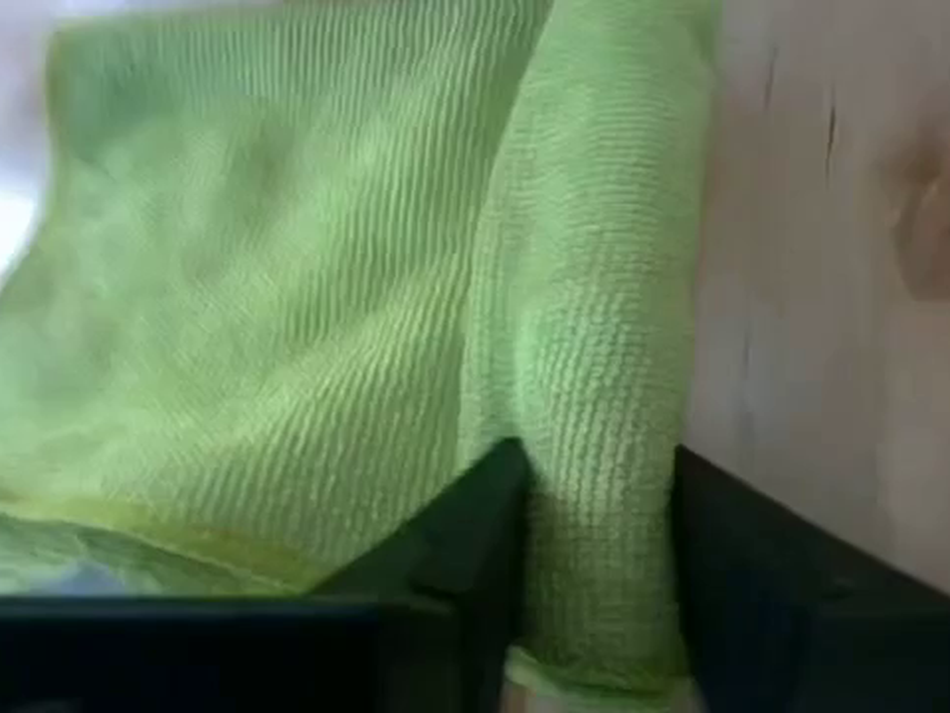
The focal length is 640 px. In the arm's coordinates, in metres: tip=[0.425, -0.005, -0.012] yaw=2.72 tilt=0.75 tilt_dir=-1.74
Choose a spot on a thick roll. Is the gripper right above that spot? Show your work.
Thick roll: at (584, 339)
Where the gripper would land: (600, 474)
Error right in the picture ≈ 0.002 m
Error up in the picture ≈ 0.016 m
Picture right, in the arm's axes = (cos(yaw), sin(yaw)) = (cos(2.72), sin(2.72)) = (-0.912, 0.409)
Picture up, in the arm's axes = (-sin(yaw), cos(yaw)) = (-0.409, -0.912)
Move = error right × picture right + error up × picture up = 0.002 × (-0.912, 0.409) + 0.016 × (-0.409, -0.912) = (-0.008, -0.014) m
Target = tip + move = (0.425, -0.005) + (-0.008, -0.014) = (0.417, -0.019) m
Length of the move = √((-0.008)² + (-0.014)²) = 0.016 m
Lined up (within 0.02 m)? 0.016 < 0.02, so yes
